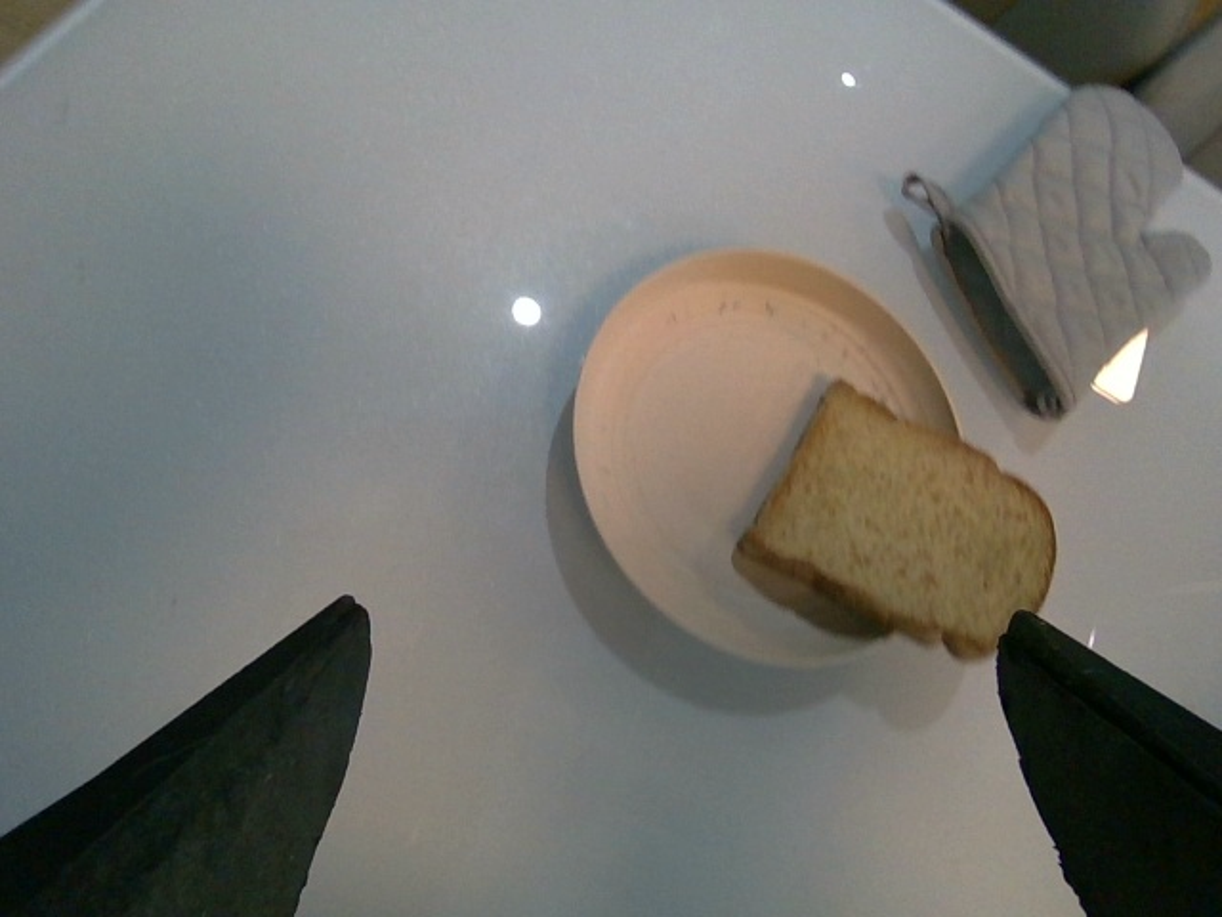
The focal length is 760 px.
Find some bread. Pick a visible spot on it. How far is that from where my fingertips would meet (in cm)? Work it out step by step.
Where the fingertips would meet: pixel (676, 628), depth: about 10.2 cm
Bread: pixel (904, 522), depth: about 36.9 cm
Ahead = object depth - fingertip depth = 36.9 - 10.2 = 26.7 cm
Right of the fingertips: about 13.4 cm
Down from the fingertips: about 0.5 cm
Distance = sqrt(ahead^2 + right^2 + down^2) = sqrt(26.7^2 + 13.4^2 + 0.5^2) = 29.9 cm
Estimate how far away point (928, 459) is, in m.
0.39
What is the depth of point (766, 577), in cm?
37.1
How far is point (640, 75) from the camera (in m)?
0.47
